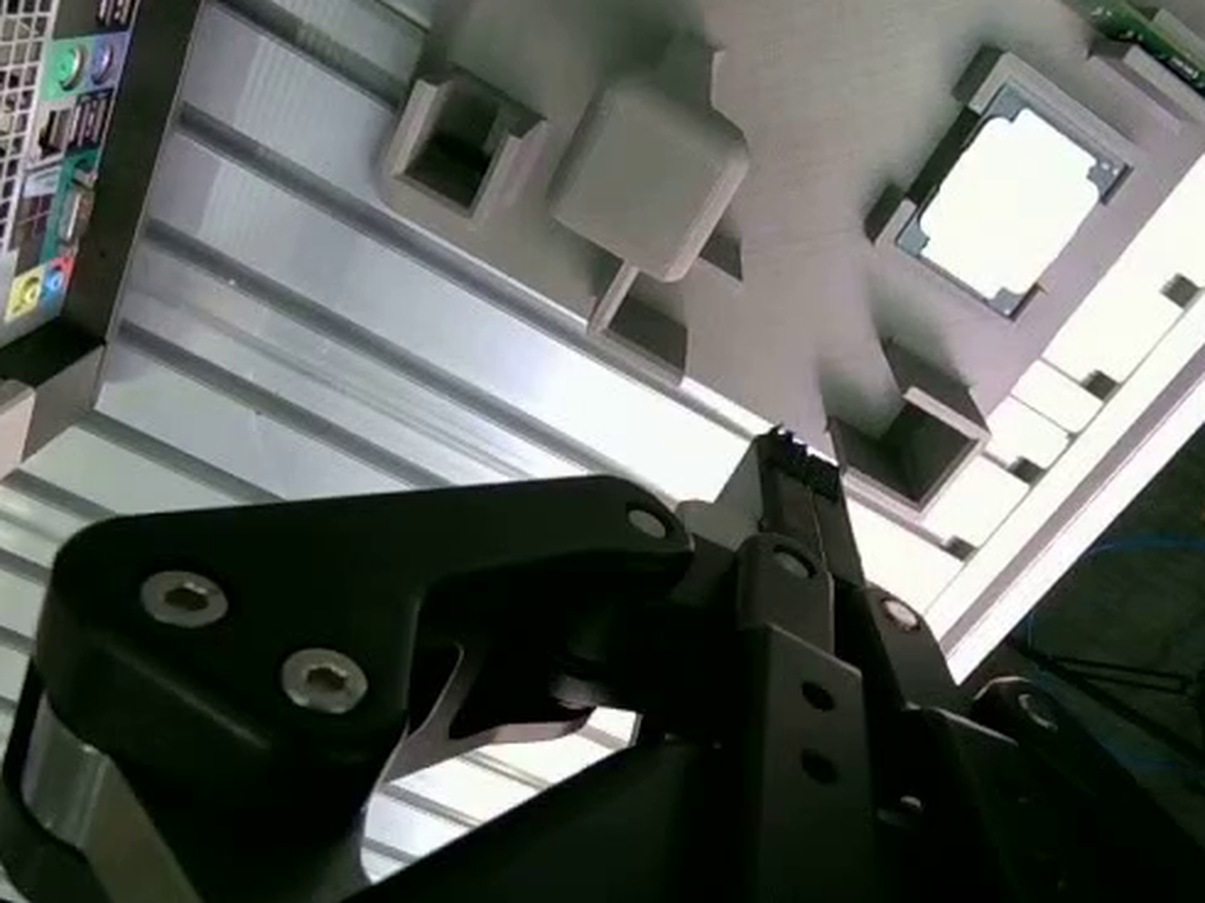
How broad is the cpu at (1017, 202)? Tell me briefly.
From the image, the width of the cpu at (1017, 202) is estimated at 43 mm.
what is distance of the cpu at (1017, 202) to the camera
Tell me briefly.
The range from the camera to the cpu at (1017, 202) is 290 mm.
